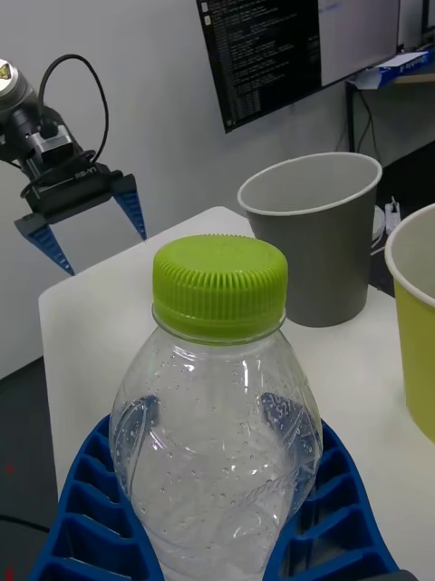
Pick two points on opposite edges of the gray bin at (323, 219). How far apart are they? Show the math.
Real size ≈ 27.7 cm
Opposite edges: (298, 158), (363, 308)
Apparent size = √((363 − 298)² + (308 − 158)²) = 163 px
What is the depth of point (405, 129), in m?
2.554
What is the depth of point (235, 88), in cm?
152.6
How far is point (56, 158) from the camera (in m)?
0.443
